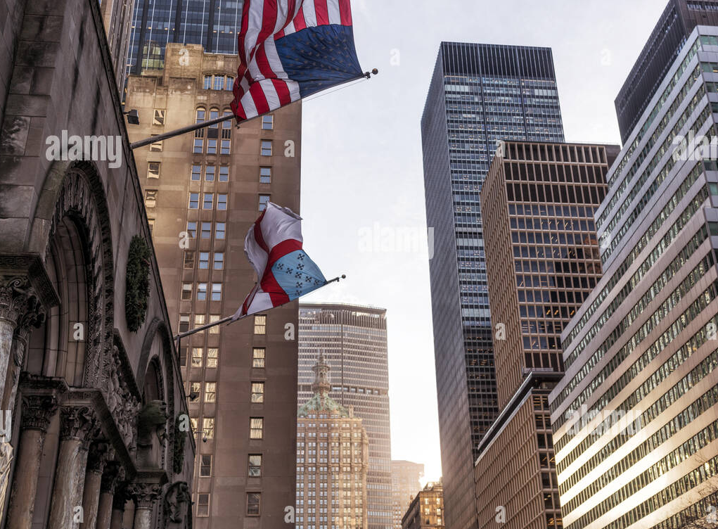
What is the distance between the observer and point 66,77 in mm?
18288

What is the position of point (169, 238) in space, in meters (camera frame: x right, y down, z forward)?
(-17.35, -2.34, 76.45)

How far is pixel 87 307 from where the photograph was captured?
831 inches

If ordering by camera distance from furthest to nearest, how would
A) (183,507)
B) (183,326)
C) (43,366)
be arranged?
(183,326)
(183,507)
(43,366)

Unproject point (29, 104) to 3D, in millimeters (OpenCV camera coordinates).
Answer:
(-6650, -3227, 17025)

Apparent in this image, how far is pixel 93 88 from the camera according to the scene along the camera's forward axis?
20676 mm

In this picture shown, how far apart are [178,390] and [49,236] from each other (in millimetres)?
21755

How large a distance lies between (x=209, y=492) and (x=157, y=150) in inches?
1303

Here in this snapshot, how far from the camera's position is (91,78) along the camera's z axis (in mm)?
20396

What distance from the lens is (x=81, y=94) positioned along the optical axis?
19.5 meters

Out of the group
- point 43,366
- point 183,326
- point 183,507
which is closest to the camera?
point 43,366

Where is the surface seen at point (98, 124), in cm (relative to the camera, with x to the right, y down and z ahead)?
(-649, -349, 2092)

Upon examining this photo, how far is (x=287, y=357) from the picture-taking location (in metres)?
71.0

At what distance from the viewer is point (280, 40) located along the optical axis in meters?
21.3

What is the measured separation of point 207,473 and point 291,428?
25.1 feet

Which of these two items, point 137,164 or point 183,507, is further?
point 137,164

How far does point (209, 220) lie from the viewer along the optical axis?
77250mm

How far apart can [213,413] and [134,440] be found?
138 ft

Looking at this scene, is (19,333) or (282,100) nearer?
(19,333)

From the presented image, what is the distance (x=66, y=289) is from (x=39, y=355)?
5.67 feet

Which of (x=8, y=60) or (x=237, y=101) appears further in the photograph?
(x=237, y=101)

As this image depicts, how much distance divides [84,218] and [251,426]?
51.3 m

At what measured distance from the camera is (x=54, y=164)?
1750 cm
